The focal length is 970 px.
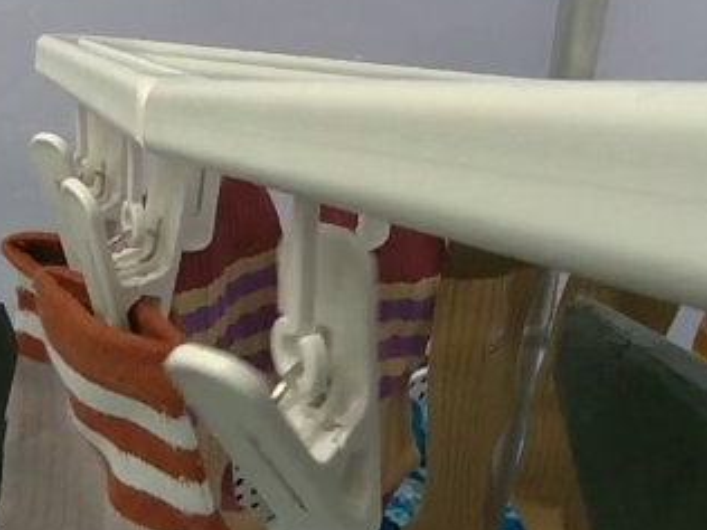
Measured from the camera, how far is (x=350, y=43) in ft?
2.795

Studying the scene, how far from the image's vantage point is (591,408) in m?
0.133

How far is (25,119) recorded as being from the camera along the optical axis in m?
0.836

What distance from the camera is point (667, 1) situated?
80.1 cm

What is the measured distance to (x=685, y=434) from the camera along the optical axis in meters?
0.103

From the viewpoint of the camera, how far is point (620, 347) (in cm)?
12.3

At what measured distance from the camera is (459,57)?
87.5 cm

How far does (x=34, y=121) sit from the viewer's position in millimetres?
838

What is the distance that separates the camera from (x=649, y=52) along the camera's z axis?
0.825 m
